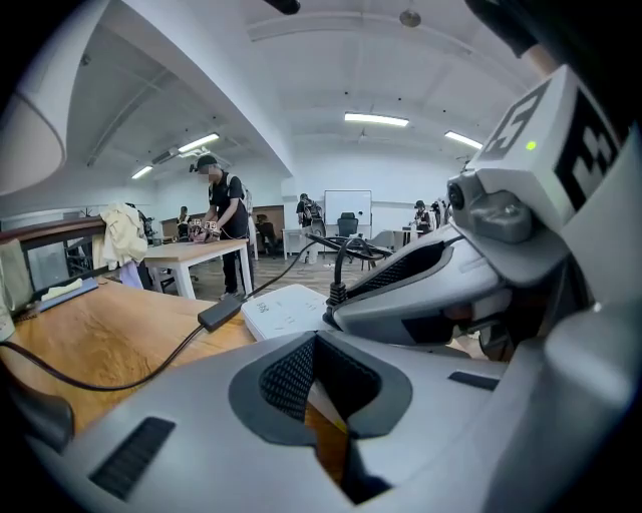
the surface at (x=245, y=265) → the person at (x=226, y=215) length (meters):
0.52
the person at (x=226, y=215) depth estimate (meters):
1.32
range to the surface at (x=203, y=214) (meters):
3.90
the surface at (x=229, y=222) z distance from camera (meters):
1.41
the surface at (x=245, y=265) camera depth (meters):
1.37
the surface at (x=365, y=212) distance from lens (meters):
3.72
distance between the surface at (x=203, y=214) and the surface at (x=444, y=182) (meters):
7.23
